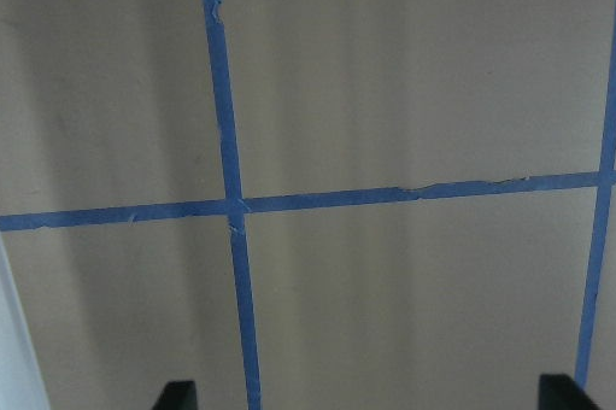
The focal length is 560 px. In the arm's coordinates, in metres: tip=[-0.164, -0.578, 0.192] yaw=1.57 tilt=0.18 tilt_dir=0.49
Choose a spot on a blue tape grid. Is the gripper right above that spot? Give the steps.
Blue tape grid: pixel (233, 206)
Going straight down, the gripper lands at: (314, 197)
Error right in the image ≈ -0.051 m
Error up in the image ≈ -0.004 m
Image right, in the arm's axes = (cos(yaw), sin(yaw)) = (cos(1.57), sin(1.57)) = (0.001, 1.000)
Image up, in the arm's axes = (-sin(yaw), cos(yaw)) = (-1.000, 0.001)
Move = error right * image right + error up * image up = -0.051 * (0.001, 1.000) + (-0.004) * (-1.000, 0.001) = (0.004, -0.051) m
Goal = tip + move = (-0.164, -0.578) + (0.004, -0.051) = (-0.160, -0.629) m
Distance to move = sqrt(0.004^2 + (-0.051)^2) = 0.051 m
Lined up (within 0.02 m)? 0.051 >= 0.02, so no
